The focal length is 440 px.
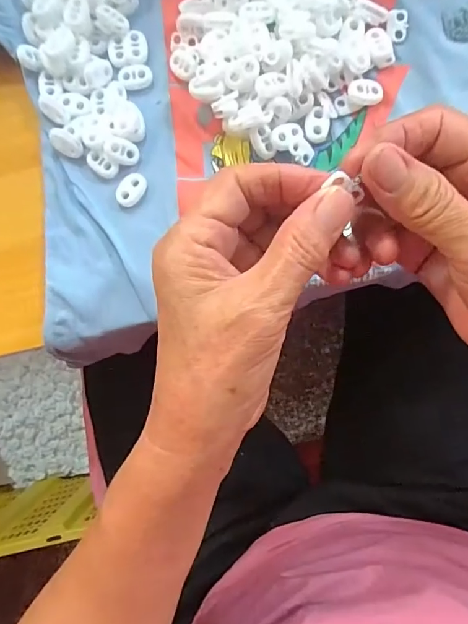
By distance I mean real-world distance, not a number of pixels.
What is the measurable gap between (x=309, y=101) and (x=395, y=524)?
0.31 m

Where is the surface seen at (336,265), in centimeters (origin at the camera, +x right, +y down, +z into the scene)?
(4.7, -2.2, 20.4)

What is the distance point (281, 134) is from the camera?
10.84 inches

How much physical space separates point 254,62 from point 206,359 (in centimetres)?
19.3

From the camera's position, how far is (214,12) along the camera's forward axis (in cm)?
27.9

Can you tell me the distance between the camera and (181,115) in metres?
0.29

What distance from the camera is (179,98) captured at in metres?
0.29

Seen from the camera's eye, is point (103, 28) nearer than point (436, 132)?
No

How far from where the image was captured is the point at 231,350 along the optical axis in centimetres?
17.2

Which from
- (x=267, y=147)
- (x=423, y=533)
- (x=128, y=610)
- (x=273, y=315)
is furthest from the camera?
(x=423, y=533)

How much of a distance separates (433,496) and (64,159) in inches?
15.18

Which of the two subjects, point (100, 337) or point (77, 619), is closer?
point (77, 619)

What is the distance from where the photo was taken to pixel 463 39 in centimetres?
28.1

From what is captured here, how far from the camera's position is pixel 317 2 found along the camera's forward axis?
10.58 inches

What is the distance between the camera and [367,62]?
0.27 metres

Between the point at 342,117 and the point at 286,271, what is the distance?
6.38 inches

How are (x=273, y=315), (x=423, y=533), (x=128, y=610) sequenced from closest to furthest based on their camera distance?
1. (x=273, y=315)
2. (x=128, y=610)
3. (x=423, y=533)

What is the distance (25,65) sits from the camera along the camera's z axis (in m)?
0.29

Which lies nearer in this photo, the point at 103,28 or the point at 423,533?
the point at 103,28

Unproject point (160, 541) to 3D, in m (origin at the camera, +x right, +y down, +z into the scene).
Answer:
(-0.035, 0.108, 0.209)

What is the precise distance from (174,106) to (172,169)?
0.04 meters

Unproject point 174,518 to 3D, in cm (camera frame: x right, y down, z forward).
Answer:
(-2.8, 9.7, 20.8)

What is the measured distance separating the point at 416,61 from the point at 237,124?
12.2 cm
